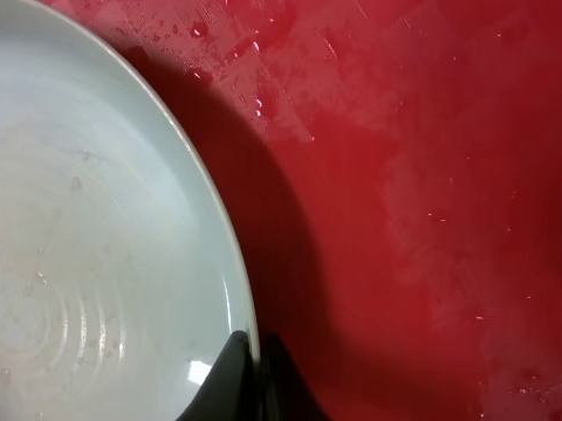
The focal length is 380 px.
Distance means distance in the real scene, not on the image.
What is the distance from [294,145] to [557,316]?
0.227 ft

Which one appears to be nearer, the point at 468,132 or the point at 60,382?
the point at 468,132

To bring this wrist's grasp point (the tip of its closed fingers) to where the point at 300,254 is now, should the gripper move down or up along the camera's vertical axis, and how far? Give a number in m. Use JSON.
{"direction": "up", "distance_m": 0.023}

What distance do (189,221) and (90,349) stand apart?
0.175 feet

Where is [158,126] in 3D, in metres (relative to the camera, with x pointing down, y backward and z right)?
(-0.022, -0.097, -0.032)

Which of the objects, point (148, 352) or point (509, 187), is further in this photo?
point (148, 352)

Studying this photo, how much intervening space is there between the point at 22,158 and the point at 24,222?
0.79 inches

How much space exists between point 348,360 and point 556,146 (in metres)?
0.067

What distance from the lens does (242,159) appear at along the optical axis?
0.098 meters

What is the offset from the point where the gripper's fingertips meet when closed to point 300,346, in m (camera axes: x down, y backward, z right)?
(0.001, -0.005, 0.012)

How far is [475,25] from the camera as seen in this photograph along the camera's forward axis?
83mm

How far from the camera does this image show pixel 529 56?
0.082 meters

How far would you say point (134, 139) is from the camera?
0.331ft

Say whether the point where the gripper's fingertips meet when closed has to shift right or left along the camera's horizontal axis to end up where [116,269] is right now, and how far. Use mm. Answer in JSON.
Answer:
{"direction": "left", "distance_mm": 41}

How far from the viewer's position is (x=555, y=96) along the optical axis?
0.267ft

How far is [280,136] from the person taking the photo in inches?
3.74

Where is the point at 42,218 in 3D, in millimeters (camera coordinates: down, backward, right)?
(2, -111, -73)

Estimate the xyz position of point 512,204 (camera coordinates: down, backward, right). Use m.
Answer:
(-0.001, -0.085, 0.050)

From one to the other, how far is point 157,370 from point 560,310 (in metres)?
0.101

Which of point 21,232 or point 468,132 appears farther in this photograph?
point 21,232

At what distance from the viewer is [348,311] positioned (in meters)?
0.096

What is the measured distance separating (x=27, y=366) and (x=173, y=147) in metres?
0.091

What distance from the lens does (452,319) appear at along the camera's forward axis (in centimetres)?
9.1

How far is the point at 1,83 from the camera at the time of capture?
4.30 inches

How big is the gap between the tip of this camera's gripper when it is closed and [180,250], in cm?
3.2
